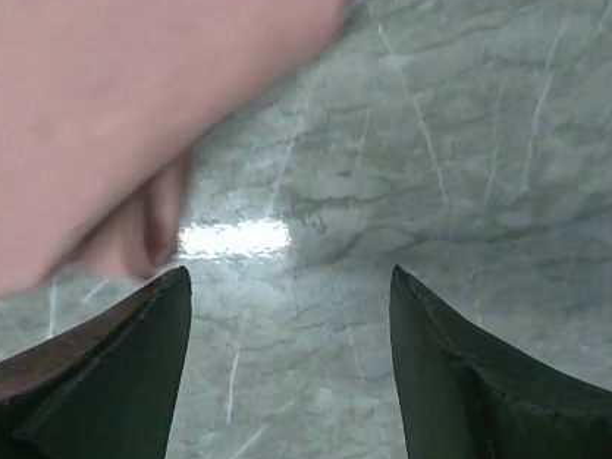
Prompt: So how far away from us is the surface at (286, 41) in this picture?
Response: 175 mm

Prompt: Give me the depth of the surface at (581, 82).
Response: 161 mm

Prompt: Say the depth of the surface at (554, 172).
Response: 169 mm

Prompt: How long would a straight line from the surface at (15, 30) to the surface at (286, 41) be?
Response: 94 mm

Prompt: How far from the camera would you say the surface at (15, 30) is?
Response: 191 mm

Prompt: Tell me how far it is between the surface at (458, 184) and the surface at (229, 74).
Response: 79 mm

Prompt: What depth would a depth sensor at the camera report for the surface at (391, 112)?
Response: 175 mm

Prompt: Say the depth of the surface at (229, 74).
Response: 181 mm

